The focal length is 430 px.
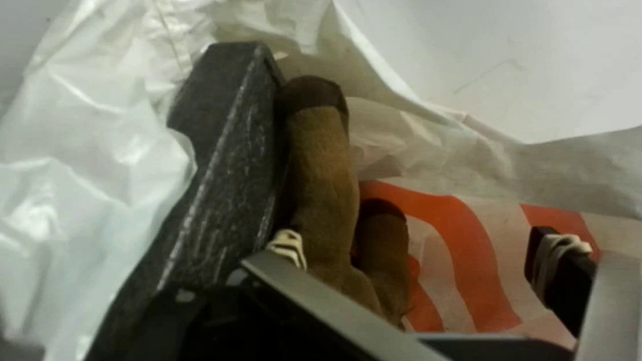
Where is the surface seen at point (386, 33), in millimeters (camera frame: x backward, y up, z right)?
(-214, 74, 33)

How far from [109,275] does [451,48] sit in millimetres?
190

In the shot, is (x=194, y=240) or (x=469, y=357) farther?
(x=194, y=240)

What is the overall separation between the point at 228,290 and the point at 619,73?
24.6cm

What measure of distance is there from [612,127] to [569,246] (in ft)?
0.50

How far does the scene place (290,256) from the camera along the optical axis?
5.09 inches

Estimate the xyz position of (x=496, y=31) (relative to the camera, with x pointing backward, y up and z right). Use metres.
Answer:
(-0.221, 0.079, 0.093)

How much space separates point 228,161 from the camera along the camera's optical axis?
0.13 metres

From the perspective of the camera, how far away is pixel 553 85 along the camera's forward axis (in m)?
0.23

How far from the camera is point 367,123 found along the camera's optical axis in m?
0.18

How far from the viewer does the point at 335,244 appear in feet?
0.45

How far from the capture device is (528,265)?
160mm

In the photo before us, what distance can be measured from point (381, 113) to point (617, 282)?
0.10 meters

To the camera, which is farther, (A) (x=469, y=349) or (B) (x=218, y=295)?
(B) (x=218, y=295)

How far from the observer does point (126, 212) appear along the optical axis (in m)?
0.11

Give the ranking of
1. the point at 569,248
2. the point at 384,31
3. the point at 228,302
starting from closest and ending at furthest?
1. the point at 228,302
2. the point at 569,248
3. the point at 384,31

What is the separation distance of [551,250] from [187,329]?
0.392 feet

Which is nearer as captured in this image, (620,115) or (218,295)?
(218,295)

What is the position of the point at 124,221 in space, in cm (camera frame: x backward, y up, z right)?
(-11.1, -1.1, -5.0)

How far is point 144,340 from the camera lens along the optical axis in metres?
0.09

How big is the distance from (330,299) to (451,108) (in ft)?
0.55

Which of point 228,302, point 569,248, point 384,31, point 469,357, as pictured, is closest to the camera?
point 469,357

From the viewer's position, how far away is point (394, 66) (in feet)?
0.72
